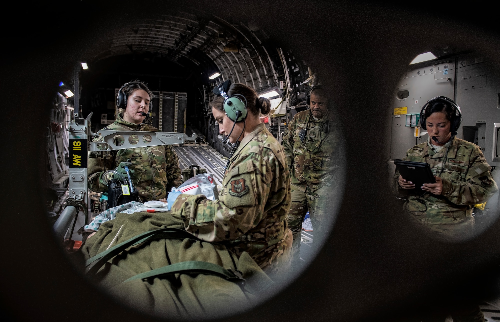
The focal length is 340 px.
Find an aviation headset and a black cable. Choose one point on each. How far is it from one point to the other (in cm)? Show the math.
Aviation headset: at (232, 102), depth ≈ 155.2 cm
Black cable: at (235, 145), depth ≈ 172.7 cm
Difference across the image ≈ 19.1 cm
Depth difference = 172.7 - 155.2 = 17.5 cm
Straight-line distance = √(difference across the image² + depth difference²) = √(19.1² + 17.5²) = 25.9 cm
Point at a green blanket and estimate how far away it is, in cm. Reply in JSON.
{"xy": [172, 285], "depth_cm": 122.6}
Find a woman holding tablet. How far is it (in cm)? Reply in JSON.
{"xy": [447, 172], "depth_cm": 186.1}
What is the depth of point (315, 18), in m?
1.48
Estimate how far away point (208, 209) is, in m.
1.36
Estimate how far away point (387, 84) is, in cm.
163.9
